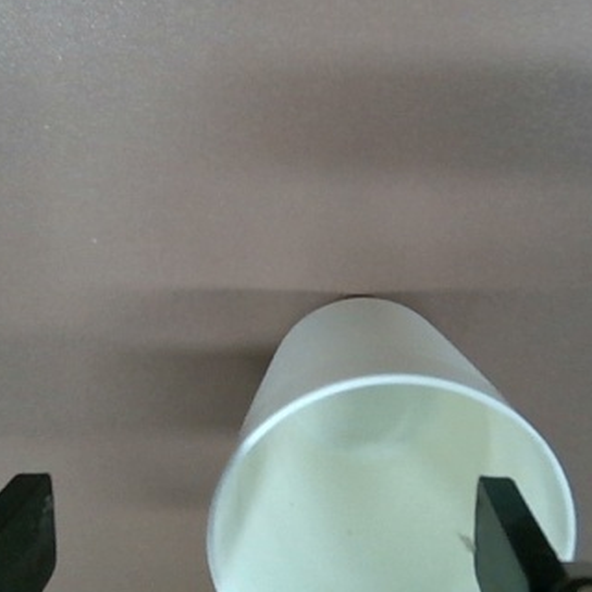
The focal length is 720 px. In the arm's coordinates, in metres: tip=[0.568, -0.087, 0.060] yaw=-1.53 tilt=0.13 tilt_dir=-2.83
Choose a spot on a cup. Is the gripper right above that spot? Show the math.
Cup: pixel (343, 513)
Spot straight below the gripper: (266, 466)
Error right in the picture ≈ 0.021 m
Error up in the picture ≈ -0.023 m
Picture right, in the arm's axes = (cos(yaw), sin(yaw)) = (cos(-1.53), sin(-1.53)) = (0.041, -0.999)
Picture up, in the arm's axes = (-sin(yaw), cos(yaw)) = (0.999, 0.041)
Move = error right × picture right + error up × picture up = 0.021 × (0.041, -0.999) + (-0.023) × (0.999, 0.041) = (-0.022, -0.022) m
Goal = tip + move = (0.568, -0.087) + (-0.022, -0.022) = (0.546, -0.109) m
Distance to move = √((-0.022)² + (-0.022)²) = 0.031 m
Lined up (within 0.02 m)? 0.031 ≥ 0.02, so no
